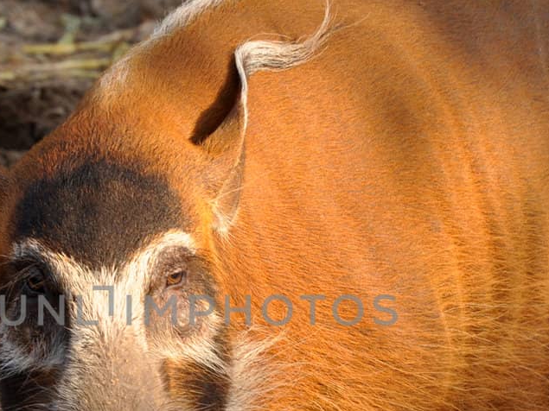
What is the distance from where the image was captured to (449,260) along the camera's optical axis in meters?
6.76

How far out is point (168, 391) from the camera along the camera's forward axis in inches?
236

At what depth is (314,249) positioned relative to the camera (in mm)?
6353

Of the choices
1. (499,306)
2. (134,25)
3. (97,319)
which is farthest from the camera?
(134,25)

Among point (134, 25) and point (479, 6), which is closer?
point (479, 6)

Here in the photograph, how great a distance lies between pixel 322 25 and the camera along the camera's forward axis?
253 inches

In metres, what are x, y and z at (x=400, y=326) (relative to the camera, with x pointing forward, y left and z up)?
(6.55, -0.29, -0.28)

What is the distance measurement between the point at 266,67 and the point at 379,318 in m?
0.63

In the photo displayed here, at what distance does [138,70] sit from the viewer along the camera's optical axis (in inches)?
263

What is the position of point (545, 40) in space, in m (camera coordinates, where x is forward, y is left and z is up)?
(7.32, -0.70, 0.43)

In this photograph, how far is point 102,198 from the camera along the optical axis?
6.00 meters

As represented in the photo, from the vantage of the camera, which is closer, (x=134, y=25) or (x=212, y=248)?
(x=212, y=248)

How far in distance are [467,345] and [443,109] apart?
0.58m

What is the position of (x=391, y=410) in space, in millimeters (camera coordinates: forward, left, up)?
(6661, -275, -484)

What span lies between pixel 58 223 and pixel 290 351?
2.35ft

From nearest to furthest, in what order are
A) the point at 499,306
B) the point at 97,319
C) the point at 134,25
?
1. the point at 97,319
2. the point at 499,306
3. the point at 134,25

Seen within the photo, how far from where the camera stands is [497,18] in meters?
7.33

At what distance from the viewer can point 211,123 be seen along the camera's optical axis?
637 cm

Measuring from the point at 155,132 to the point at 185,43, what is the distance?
0.58 m

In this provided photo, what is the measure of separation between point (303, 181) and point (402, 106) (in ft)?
1.64

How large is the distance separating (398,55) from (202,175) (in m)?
0.96

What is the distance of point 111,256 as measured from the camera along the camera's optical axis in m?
5.92
